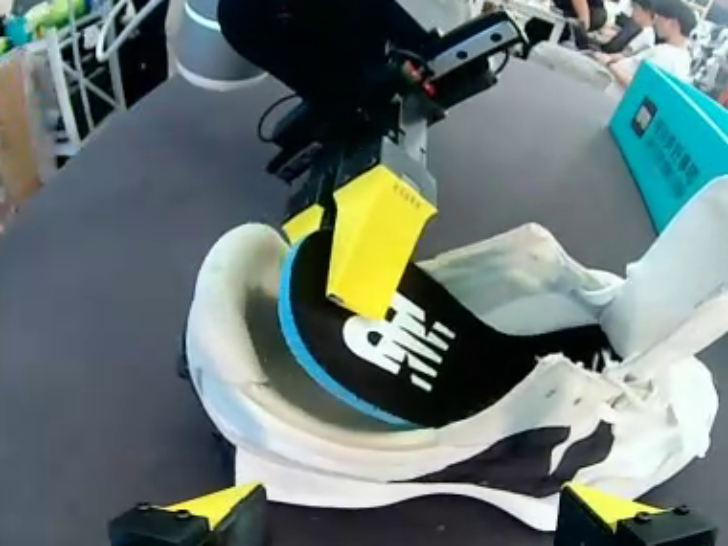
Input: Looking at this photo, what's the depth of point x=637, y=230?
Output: ~0.353m
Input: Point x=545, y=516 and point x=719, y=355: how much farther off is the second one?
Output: ~0.103m
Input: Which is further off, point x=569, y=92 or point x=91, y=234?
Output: point x=569, y=92
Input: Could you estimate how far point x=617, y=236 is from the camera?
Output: ~0.338m
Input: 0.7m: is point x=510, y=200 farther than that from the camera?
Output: nope
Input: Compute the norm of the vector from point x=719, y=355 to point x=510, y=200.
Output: ~0.248m
